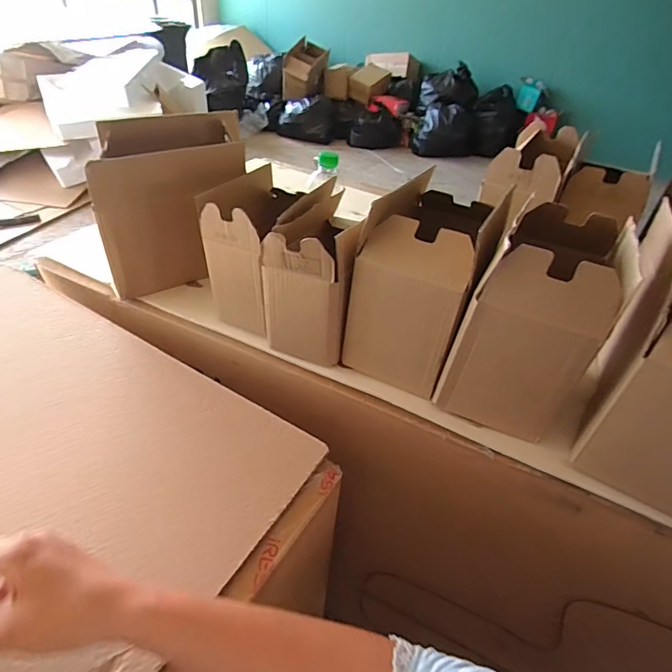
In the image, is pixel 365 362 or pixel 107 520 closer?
pixel 107 520

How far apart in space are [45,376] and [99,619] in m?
0.376

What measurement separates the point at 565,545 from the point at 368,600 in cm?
41.0

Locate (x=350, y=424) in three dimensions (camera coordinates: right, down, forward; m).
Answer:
(0.021, 0.121, 0.585)

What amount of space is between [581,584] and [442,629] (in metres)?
0.301

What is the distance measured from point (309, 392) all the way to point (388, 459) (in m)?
0.143

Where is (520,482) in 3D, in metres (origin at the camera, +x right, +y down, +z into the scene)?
(0.221, 0.175, 0.509)

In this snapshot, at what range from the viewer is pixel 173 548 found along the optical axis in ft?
1.268

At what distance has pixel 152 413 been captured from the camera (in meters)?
0.503

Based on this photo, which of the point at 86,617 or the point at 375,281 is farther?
the point at 375,281

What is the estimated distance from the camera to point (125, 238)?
2.003 ft

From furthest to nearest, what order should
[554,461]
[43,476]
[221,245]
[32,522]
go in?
[221,245] > [554,461] > [43,476] > [32,522]

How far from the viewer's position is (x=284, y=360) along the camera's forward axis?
0.595 metres

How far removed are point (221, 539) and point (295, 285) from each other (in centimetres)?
28.7

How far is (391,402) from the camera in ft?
1.823

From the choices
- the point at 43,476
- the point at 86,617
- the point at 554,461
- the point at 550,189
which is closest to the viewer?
the point at 86,617

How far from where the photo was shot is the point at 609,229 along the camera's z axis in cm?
56.8

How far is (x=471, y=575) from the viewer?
0.644 meters

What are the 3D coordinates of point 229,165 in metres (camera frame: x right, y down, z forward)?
(-0.161, -0.257, 0.644)

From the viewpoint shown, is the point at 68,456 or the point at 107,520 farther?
the point at 68,456

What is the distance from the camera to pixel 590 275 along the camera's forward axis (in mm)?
400

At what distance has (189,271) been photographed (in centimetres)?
71.8

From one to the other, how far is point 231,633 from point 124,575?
14.3 cm
